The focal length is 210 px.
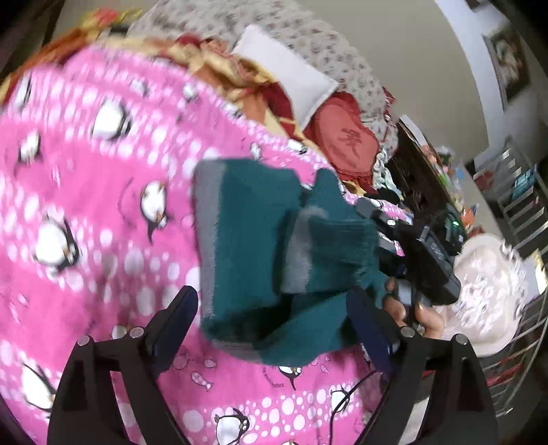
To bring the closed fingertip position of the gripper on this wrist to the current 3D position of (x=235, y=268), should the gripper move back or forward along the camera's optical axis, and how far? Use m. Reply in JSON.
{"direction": "forward", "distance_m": 0.067}

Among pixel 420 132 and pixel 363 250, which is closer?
pixel 363 250

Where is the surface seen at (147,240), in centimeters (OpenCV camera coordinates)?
(-11.3, 0.9, 16.7)

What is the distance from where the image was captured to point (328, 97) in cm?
69.1

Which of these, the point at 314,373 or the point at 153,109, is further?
the point at 314,373

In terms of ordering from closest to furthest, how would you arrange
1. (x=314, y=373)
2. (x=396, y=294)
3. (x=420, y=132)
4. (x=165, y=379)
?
(x=165, y=379) → (x=396, y=294) → (x=314, y=373) → (x=420, y=132)

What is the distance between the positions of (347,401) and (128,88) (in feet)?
1.801

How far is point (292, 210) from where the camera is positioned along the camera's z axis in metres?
0.275

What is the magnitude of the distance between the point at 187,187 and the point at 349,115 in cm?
82.2

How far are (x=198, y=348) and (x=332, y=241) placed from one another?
162 mm

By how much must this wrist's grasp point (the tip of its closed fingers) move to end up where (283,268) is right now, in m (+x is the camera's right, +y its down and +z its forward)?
(0.013, 0.008, 0.100)

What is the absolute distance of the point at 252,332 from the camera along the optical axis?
19.1 cm

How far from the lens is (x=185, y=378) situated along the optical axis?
13.3 centimetres

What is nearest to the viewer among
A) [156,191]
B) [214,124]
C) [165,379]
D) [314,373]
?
[165,379]

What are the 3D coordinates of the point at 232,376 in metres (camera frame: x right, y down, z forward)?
(-0.038, 0.140, 0.164)

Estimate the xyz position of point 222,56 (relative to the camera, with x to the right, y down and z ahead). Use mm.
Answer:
(-145, -510, 448)

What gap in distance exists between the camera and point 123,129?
0.160 m

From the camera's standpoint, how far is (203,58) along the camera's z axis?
0.419m

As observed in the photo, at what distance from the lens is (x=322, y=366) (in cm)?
25.0

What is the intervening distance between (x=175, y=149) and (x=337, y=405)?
398 millimetres

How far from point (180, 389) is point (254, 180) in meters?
0.224

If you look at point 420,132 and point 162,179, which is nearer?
point 162,179

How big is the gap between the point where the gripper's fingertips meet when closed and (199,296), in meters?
0.088

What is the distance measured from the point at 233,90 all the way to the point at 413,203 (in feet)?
3.471

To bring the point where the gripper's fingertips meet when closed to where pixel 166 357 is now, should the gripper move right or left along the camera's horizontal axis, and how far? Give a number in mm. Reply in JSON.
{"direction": "left", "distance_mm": 44}

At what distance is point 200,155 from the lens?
0.212m

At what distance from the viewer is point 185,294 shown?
0.336 feet
